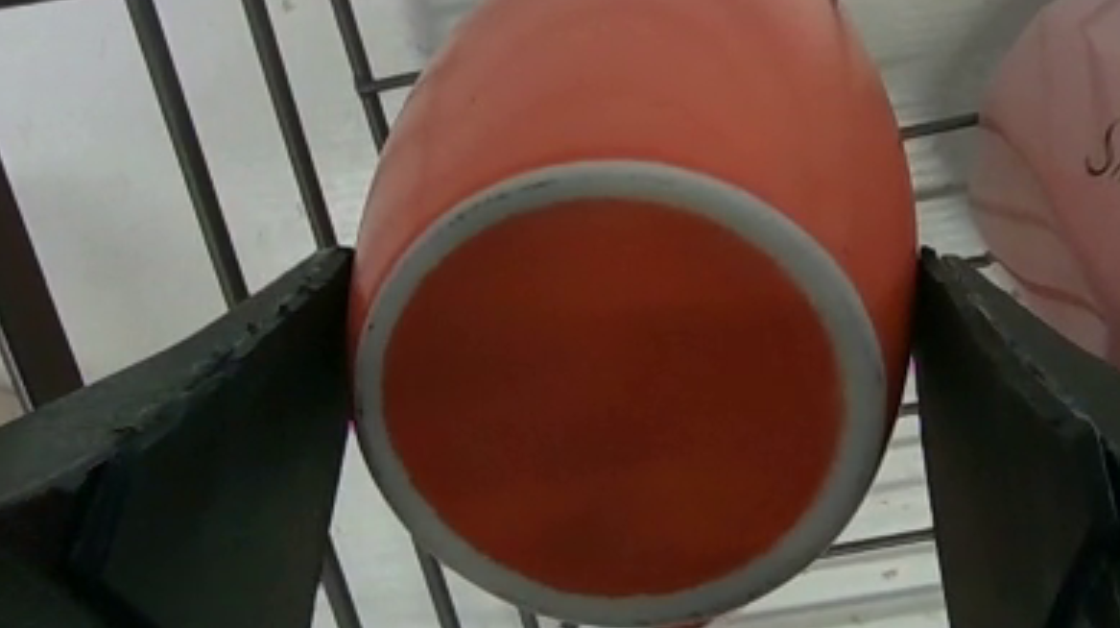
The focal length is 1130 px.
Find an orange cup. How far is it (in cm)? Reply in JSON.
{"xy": [637, 260], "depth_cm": 11.6}
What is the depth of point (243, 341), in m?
0.11
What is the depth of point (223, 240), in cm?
17.3
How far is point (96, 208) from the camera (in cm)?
25.4
